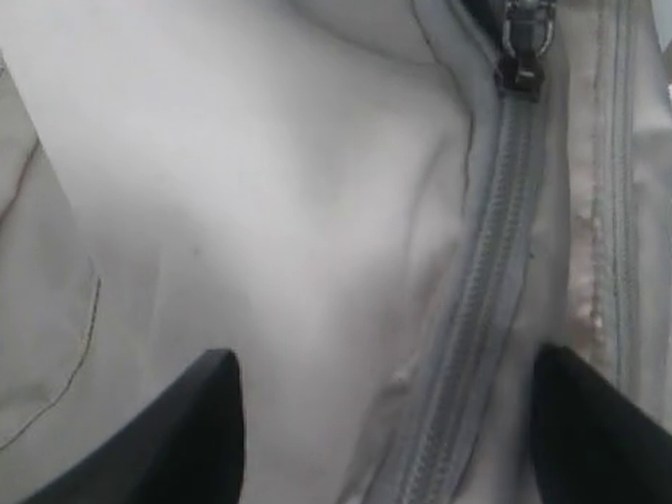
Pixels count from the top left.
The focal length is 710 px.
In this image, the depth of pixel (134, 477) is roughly 8 cm.
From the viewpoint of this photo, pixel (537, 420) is 11 cm away.
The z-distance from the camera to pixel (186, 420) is 9 cm.
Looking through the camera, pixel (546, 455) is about 11 cm away.
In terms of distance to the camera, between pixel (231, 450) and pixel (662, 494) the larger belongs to pixel (231, 450).
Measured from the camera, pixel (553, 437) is 11 cm away.
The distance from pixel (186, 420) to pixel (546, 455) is 5 cm.
